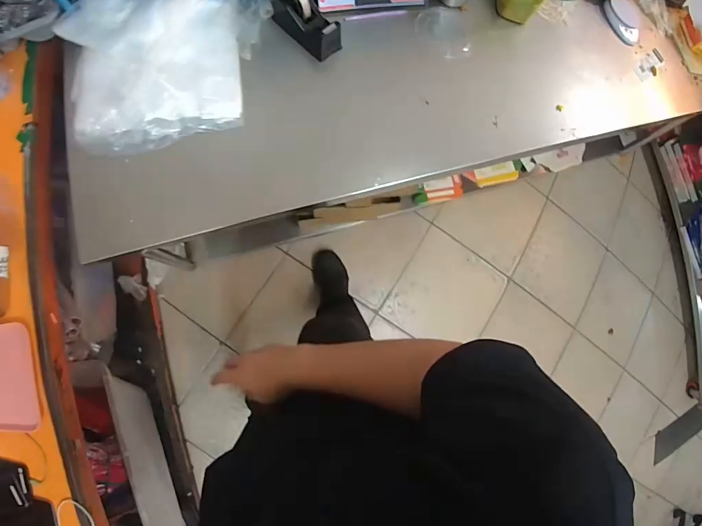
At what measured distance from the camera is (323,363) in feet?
1.69

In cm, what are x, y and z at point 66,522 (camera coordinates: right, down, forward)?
(-53.6, 55.2, 59.6)

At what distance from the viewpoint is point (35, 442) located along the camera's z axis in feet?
2.02

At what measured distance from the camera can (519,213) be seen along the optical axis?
63.77 inches

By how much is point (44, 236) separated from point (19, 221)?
0.06 metres

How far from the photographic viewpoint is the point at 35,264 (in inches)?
25.76

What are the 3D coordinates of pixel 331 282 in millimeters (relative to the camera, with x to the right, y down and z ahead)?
(-64, 64, 1428)

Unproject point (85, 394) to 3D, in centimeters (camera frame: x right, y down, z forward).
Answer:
(-84.3, 45.6, 114.7)

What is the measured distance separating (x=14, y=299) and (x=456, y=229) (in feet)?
4.77

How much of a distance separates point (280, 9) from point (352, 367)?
67.3 cm

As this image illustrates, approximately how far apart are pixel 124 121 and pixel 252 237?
805 mm

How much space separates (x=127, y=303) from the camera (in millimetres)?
1377

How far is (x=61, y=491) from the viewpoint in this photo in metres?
0.61

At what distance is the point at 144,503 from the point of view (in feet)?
3.14

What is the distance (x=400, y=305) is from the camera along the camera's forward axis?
5.236 feet

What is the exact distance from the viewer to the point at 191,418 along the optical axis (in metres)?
1.46

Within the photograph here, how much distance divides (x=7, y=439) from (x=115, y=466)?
0.47 meters
